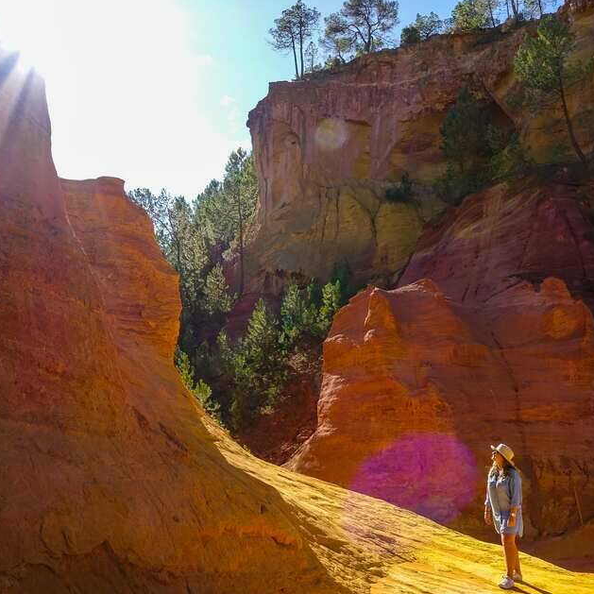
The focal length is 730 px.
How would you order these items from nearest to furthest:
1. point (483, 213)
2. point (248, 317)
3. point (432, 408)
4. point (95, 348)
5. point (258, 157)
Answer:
point (95, 348), point (432, 408), point (483, 213), point (248, 317), point (258, 157)

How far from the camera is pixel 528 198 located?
2453 centimetres

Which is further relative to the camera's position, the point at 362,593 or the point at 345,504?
the point at 345,504

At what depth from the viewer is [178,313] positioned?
13.6m

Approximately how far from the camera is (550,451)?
16123 mm

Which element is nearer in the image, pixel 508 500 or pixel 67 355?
pixel 67 355

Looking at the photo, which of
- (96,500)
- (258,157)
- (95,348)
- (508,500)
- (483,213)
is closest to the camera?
(96,500)

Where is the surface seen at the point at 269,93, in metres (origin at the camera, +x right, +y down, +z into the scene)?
(-1.82, -13.58, 48.57)

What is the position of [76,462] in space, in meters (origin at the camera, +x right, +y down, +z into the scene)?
(-1.66, 1.25, 5.48)

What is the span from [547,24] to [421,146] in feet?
47.1

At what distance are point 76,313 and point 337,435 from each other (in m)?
12.2

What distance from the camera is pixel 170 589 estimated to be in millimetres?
5317

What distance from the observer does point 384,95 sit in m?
44.0

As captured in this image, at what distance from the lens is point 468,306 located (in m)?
20.4

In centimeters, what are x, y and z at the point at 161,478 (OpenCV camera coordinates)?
(-116, 156, 624)

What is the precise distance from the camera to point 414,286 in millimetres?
20392

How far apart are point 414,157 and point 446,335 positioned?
85.8ft

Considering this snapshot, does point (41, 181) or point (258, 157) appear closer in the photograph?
point (41, 181)

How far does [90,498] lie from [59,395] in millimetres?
969

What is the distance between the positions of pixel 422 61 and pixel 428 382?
1204 inches

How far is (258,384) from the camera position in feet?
104

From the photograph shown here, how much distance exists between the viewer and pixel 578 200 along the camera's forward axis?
2414cm

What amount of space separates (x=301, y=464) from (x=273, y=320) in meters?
17.7
